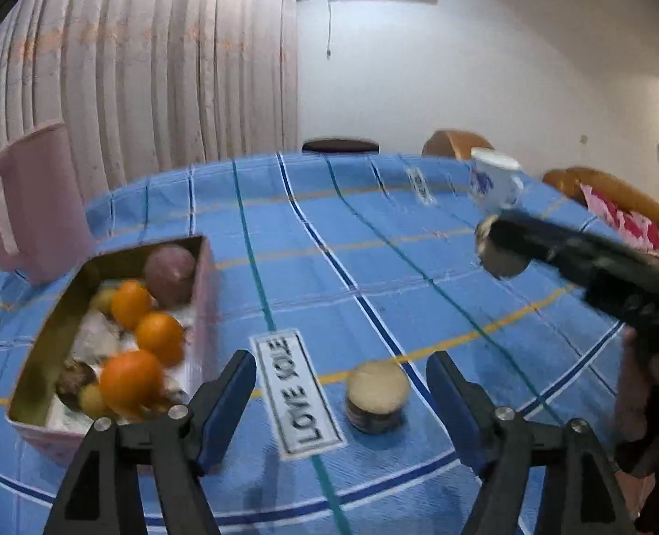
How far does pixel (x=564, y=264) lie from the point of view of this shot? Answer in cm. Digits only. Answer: 9.8
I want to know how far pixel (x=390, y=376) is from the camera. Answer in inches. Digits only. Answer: 5.4
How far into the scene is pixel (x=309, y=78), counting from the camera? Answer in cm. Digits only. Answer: 224.0
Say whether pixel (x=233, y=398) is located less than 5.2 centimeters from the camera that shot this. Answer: No
